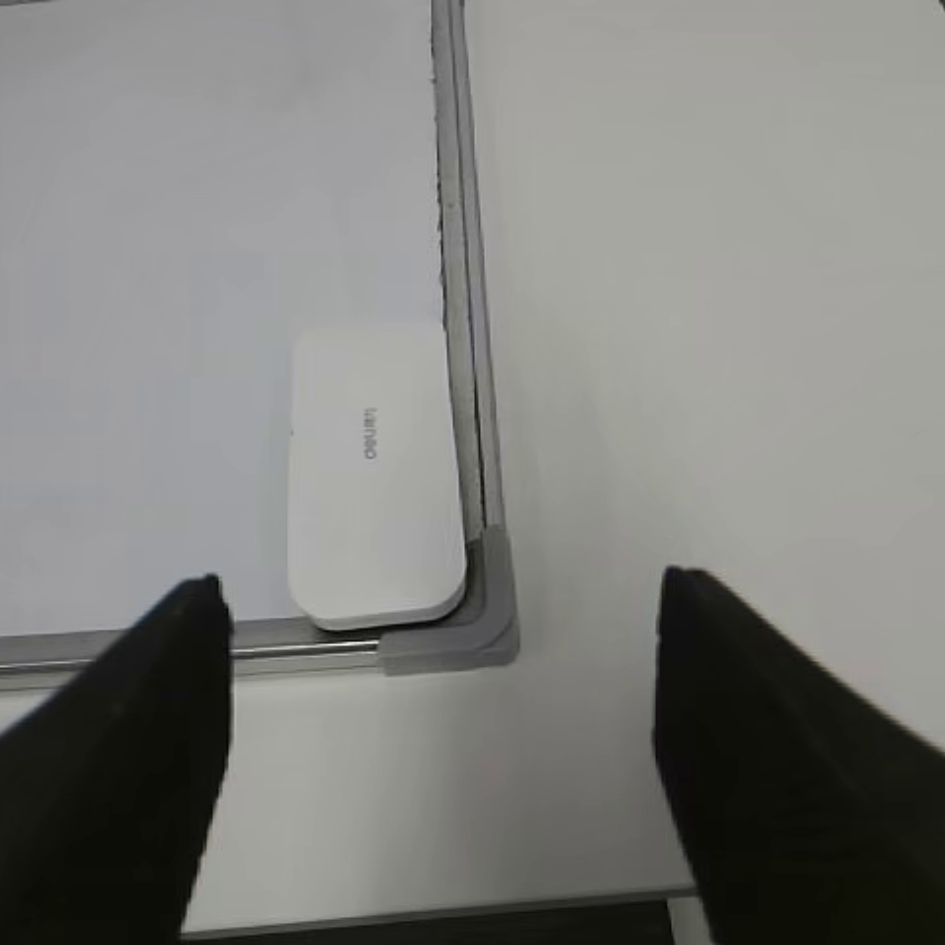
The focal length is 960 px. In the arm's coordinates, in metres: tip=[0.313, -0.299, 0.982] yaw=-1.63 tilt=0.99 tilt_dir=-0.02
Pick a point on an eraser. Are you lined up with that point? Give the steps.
Eraser: at (375, 481)
Going straight down, the gripper lands at: (471, 878)
Error right in the image ≈ -0.030 m
Error up in the image ≈ 0.128 m
Image right, in the arm's axes = (cos(yaw), sin(yaw)) = (cos(-1.63), sin(-1.63)) = (-0.059, -0.998)
Image up, in the arm's axes = (-sin(yaw), cos(yaw)) = (0.998, -0.059)
Move = error right · image right + error up · image up = -0.030 · (-0.059, -0.998) + 0.128 · (0.998, -0.059) = (0.130, 0.022) m
Target = tip + move = (0.313, -0.299) + (0.130, 0.022) = (0.443, -0.277) m
Length of the move = √(0.130² + 0.022²) = 0.132 m
Lined up (within 0.02 m)? 0.132 ≥ 0.02, so no
